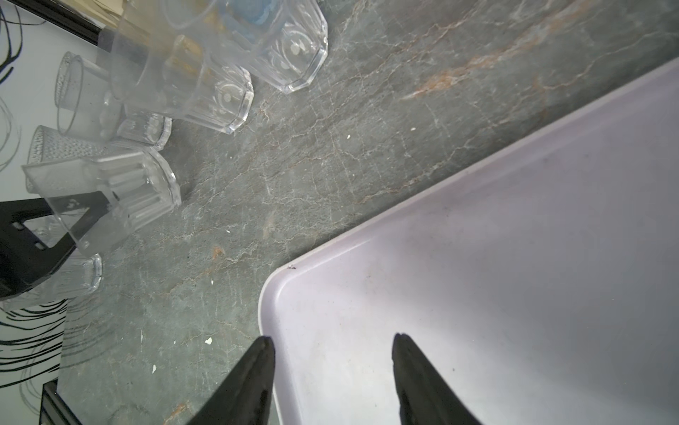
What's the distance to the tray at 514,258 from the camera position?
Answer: 12.0 centimetres.
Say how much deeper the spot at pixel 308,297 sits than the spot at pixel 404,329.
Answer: 3.8 centimetres.
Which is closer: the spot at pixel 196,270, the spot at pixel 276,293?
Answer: The spot at pixel 276,293.
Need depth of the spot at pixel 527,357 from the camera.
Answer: 11.3 centimetres.
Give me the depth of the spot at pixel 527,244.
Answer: 11.8 centimetres.
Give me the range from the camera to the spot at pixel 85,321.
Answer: 41.8 centimetres.
